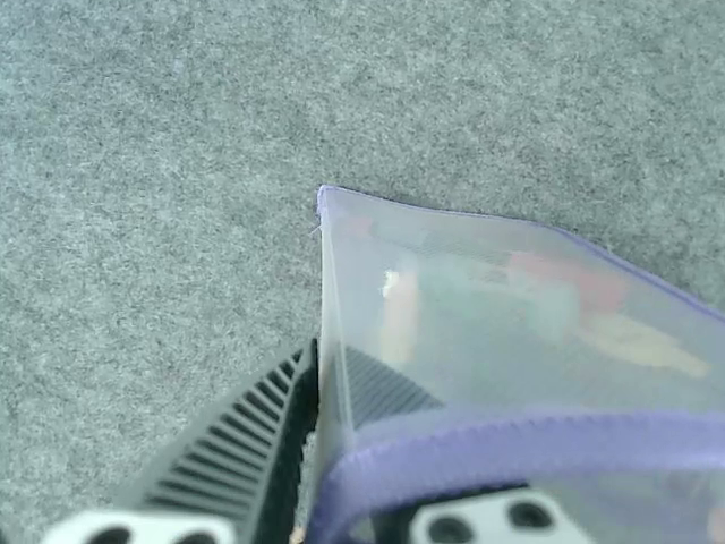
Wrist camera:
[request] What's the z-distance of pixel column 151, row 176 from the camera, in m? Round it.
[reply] 0.27 m from the camera.
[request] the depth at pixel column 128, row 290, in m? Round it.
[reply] The depth is 0.26 m.
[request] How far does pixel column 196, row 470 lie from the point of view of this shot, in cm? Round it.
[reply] 9 cm or so.
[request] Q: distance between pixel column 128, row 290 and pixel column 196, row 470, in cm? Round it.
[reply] Estimated: 20 cm.
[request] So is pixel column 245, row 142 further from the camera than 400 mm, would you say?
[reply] No.
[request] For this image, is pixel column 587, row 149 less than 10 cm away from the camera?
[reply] No.
